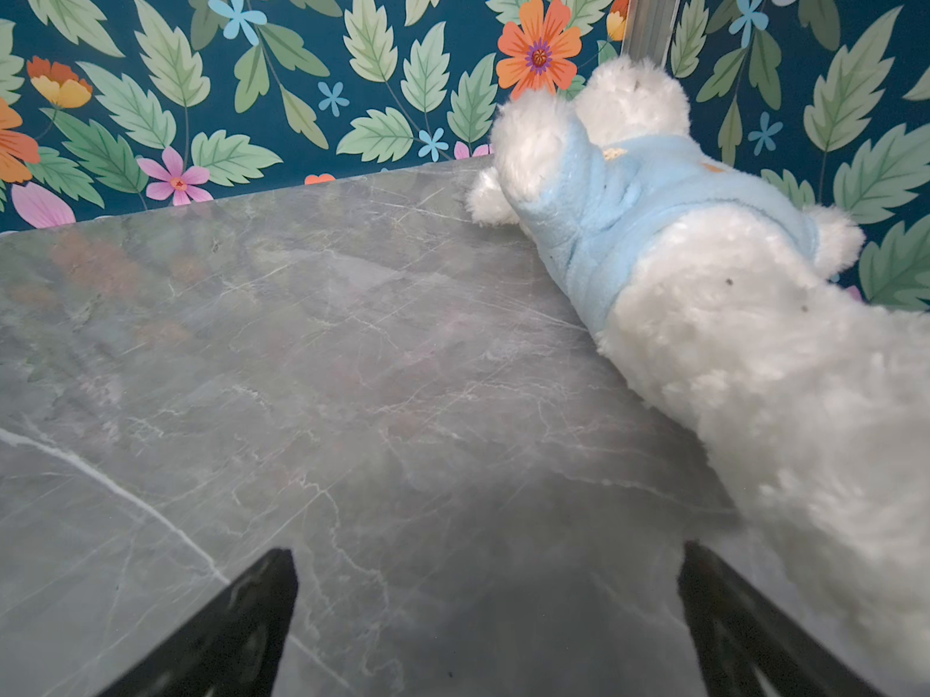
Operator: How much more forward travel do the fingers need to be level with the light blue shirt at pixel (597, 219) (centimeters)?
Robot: 10.0 centimeters
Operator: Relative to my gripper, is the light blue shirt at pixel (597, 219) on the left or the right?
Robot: right
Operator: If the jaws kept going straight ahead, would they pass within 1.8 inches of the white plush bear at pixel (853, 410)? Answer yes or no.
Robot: no
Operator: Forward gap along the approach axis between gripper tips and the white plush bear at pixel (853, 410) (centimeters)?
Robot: 1.7 centimeters
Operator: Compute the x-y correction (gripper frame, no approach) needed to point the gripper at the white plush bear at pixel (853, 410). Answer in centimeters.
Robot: right: 9.0 centimeters, up: 3.2 centimeters
